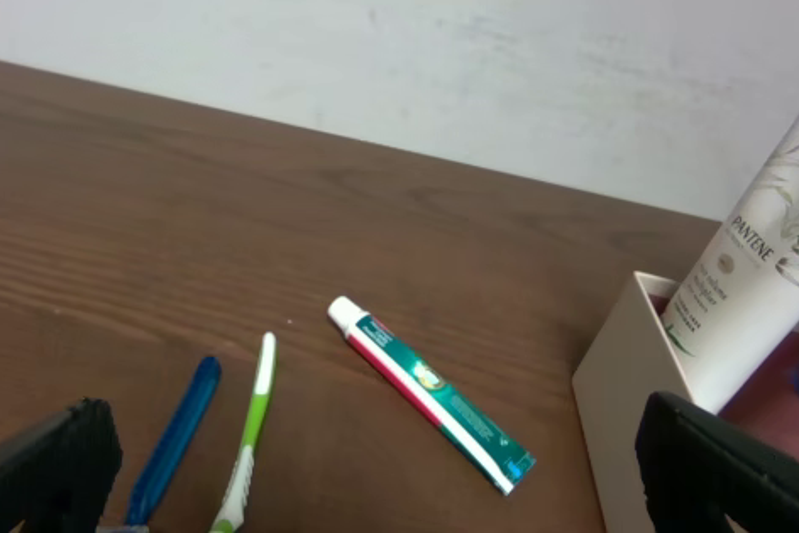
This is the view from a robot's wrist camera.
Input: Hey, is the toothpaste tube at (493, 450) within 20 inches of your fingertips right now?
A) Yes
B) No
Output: A)
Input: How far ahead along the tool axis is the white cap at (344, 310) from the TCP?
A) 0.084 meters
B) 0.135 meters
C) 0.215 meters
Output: C)
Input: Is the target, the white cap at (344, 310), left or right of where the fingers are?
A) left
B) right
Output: A)
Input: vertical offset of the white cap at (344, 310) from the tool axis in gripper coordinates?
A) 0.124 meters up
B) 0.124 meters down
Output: B)
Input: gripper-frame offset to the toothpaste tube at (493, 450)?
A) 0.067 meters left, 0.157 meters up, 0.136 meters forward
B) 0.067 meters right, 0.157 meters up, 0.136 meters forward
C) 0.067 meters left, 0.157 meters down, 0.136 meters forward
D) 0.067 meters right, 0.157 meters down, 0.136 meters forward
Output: D)
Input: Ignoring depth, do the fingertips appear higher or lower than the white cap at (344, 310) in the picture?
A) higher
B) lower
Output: B)
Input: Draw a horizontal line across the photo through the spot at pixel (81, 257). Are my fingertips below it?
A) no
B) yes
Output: B)
